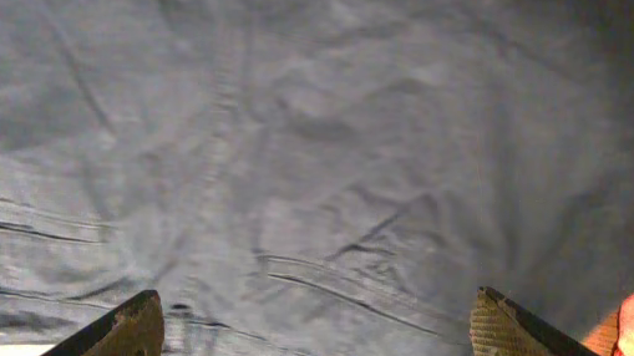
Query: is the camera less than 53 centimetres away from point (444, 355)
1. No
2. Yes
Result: 2
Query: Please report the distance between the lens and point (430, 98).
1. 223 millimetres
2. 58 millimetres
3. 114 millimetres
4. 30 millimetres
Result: 1
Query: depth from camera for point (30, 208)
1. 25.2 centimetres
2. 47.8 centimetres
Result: 1
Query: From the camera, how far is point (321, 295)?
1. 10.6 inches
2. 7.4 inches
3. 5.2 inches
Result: 1
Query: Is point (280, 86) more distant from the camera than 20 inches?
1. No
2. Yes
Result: 1
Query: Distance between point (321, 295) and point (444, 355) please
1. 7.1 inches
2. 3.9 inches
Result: 2
